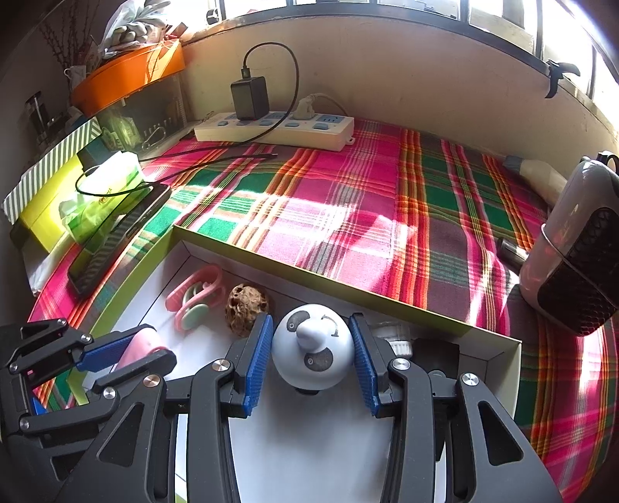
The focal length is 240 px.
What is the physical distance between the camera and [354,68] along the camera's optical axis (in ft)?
0.92

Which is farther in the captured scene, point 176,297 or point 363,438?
point 176,297

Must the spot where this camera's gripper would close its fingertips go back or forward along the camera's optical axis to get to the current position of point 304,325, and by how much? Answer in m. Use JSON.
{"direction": "back", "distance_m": 0.029}

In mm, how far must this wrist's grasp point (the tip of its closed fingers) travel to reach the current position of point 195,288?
77

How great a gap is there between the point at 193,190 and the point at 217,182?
0.03 m

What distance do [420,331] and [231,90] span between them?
36.3 cm

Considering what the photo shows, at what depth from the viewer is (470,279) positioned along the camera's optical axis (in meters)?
0.15

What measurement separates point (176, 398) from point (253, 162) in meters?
0.26

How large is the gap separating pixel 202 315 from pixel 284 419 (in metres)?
0.08

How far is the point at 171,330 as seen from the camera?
139 millimetres

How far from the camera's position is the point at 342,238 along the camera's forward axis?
0.18 meters

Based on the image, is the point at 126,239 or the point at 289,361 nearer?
the point at 289,361

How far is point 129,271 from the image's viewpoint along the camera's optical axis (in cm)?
17.5

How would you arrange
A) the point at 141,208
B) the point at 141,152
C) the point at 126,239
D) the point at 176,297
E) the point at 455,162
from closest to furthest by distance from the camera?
the point at 176,297
the point at 126,239
the point at 141,208
the point at 455,162
the point at 141,152

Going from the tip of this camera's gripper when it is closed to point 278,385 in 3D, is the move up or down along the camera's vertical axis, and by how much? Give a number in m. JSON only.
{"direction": "down", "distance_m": 0.033}

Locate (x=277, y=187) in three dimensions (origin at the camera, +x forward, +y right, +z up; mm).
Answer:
(227, -30, 71)

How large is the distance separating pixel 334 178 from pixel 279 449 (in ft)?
0.77

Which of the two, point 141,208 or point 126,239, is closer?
point 126,239

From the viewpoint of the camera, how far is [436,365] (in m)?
0.10

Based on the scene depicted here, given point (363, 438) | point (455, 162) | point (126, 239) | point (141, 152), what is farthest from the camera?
point (141, 152)

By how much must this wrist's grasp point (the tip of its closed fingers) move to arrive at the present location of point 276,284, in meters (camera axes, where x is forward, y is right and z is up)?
(0.012, -0.020, 0.022)

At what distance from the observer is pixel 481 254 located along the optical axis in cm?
16.2

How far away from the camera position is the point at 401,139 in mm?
300

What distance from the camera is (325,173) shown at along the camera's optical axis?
0.24 meters

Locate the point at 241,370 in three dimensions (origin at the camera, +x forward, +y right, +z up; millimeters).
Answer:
(76, -23, -39)

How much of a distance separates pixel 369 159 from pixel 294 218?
0.440 ft

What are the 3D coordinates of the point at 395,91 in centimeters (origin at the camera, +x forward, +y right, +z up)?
(28.7, 13.7, 26.4)
